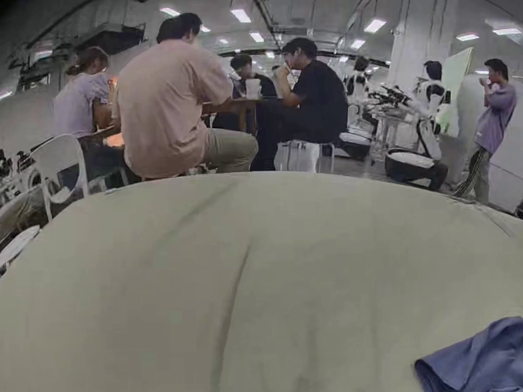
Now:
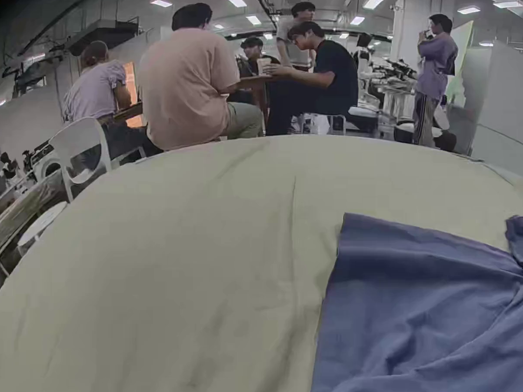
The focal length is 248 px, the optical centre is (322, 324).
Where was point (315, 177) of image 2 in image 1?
[272, 244]
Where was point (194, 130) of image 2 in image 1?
[172, 155]
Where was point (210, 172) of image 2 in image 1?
[161, 226]
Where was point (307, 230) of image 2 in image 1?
[240, 346]
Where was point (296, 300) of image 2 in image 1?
out of view
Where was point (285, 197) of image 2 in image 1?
[227, 281]
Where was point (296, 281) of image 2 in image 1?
out of view
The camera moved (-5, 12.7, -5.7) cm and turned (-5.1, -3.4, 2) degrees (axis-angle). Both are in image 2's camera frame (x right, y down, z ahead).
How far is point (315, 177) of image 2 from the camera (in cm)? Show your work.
Match in image 1: (272, 244)
Lens distortion: too large to triangulate
Depth ≈ 43.0 cm
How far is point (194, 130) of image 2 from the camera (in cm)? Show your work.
Match in image 1: (172, 155)
Lens distortion: too large to triangulate
Depth ≈ 83.7 cm
